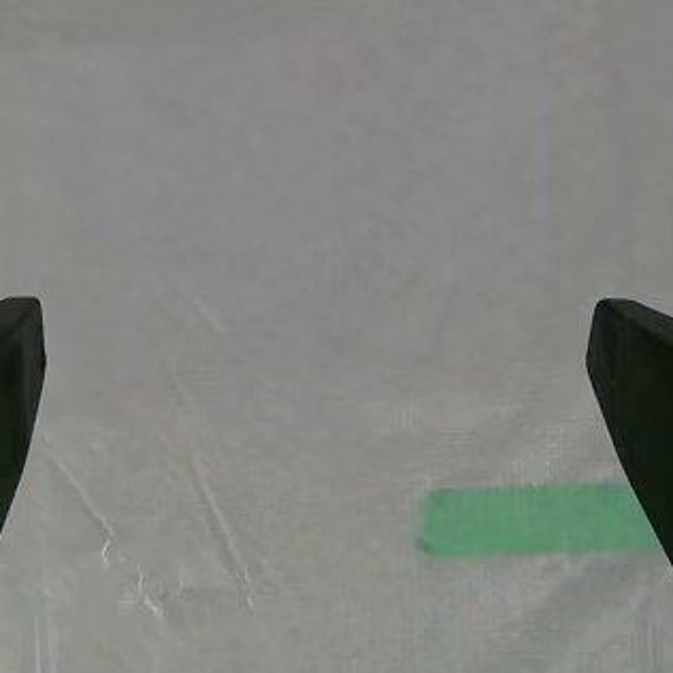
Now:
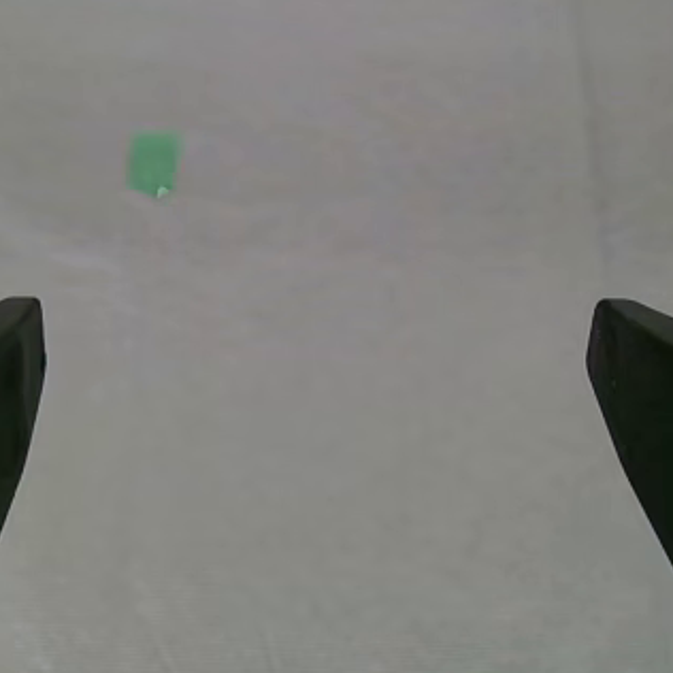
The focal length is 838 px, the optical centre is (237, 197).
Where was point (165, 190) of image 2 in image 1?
out of view
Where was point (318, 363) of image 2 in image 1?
[234, 154]
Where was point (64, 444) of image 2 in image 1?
out of view
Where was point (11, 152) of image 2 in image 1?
out of view
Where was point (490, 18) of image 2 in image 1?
out of view
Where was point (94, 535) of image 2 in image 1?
out of view
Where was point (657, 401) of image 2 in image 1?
on the gripper
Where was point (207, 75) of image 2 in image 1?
out of view
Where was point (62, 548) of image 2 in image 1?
out of view
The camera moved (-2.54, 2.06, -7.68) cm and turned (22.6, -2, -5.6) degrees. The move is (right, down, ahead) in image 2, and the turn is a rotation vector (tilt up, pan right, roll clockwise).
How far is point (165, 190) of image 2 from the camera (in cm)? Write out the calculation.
In image 1: out of view, so can't triangulate
Depth ≈ 33.0 cm
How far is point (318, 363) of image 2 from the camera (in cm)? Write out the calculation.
In image 1: (234, 154)
Lens distortion: small
Without the rotation = (234, 154) rotated by (-22.6, 2, 5.6) degrees = (252, 497)
Shift in y = 497 - 363 = 134 px
Pixels from centre = 497 - 197 = 300 px
Depth = (focal length × move down - pixels from centre × move ahead) / shift = (838 × 2.06 - 300 × (-7.68)) / 134 = (1726.28 - (-2304)) / 134 = 4030.28 / 134 = 30.1 cm
